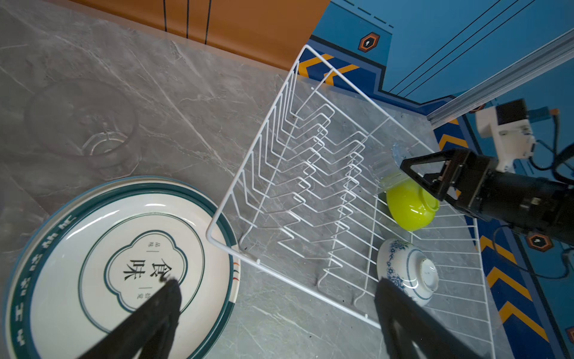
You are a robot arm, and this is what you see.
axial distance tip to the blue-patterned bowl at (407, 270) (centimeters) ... 17
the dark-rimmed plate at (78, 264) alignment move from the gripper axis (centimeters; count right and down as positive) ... -20, 8
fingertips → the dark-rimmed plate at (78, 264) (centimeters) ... 23
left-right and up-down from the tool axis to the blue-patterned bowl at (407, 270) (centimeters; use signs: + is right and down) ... 22, 20
